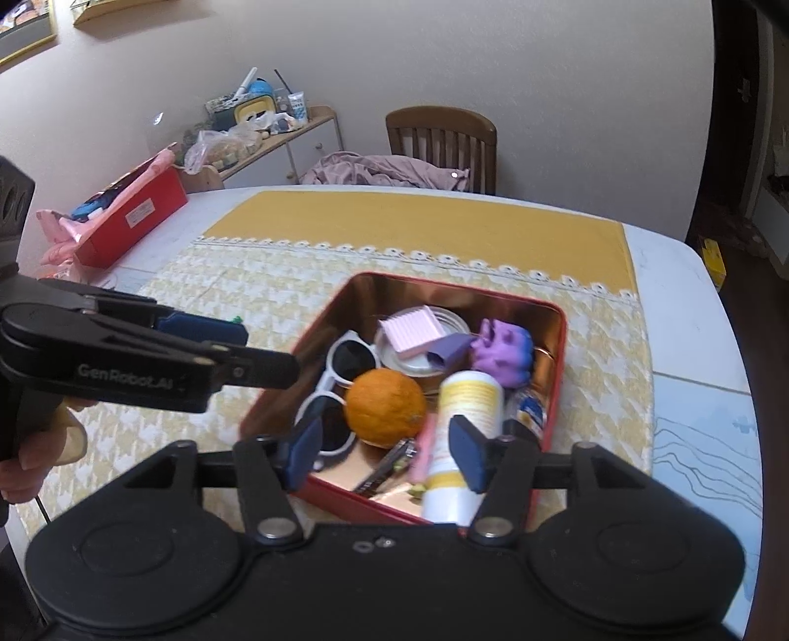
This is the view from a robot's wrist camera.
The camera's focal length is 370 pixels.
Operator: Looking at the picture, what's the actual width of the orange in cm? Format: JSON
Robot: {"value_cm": 5.4}
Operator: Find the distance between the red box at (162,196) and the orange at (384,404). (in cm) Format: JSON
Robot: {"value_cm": 82.4}
